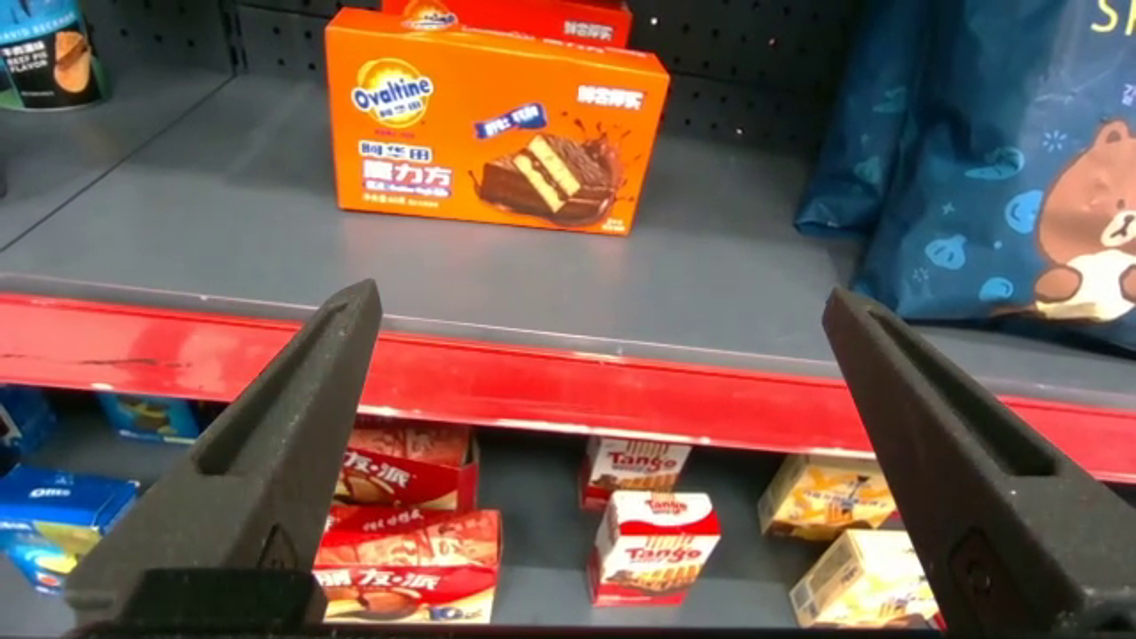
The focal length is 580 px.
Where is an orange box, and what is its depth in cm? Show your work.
Location: (494, 132)
Opposite edges: (330, 105), (651, 154)
Span in the image = √((651 - 330)² + (154 - 105)²) = 325 px
True span ≈ 17.4 cm
Depth = focal length × true span / span in the image = 580 × 17.4 / 325 = 31.1 cm
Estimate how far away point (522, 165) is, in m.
0.33
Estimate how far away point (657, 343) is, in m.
0.28
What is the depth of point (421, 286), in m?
0.29
